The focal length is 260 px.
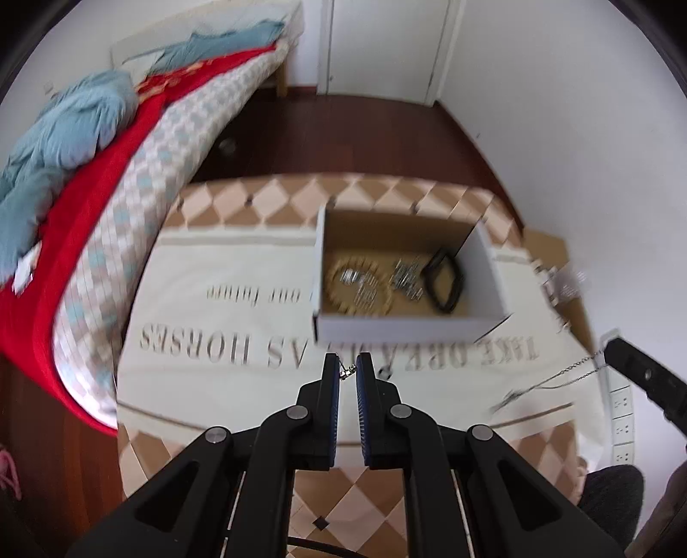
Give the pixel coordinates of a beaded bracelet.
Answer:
[359,288]

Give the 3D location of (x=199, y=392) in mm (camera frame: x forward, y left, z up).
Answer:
(220, 147, -102)

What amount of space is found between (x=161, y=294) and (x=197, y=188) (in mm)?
197

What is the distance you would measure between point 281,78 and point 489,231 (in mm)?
1951

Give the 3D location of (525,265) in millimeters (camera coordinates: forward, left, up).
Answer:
(339, -279, 40)

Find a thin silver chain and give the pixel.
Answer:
[571, 372]

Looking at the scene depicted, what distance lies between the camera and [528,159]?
2.769 ft

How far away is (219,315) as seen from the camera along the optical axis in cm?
26.3

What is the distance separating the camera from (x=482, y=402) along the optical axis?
239 mm

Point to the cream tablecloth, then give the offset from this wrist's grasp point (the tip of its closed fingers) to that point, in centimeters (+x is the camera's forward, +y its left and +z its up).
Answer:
(223, 275), offset (15.7, 14.4, 5.4)

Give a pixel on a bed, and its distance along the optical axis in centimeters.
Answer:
(129,206), 32.6 centimeters

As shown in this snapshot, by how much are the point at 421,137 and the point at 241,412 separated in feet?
5.41

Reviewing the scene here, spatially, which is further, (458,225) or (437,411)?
(458,225)

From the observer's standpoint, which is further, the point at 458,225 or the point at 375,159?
the point at 375,159

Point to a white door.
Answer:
[387, 43]

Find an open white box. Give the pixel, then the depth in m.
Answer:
[404,327], 0.220 m

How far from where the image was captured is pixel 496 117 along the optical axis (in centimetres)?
100.5

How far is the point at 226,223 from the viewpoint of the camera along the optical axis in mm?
326

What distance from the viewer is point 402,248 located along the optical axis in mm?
310

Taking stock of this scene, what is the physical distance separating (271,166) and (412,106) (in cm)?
133.7

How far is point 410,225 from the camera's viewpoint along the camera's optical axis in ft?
0.91

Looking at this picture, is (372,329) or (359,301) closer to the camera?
(372,329)

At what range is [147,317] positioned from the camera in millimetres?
250
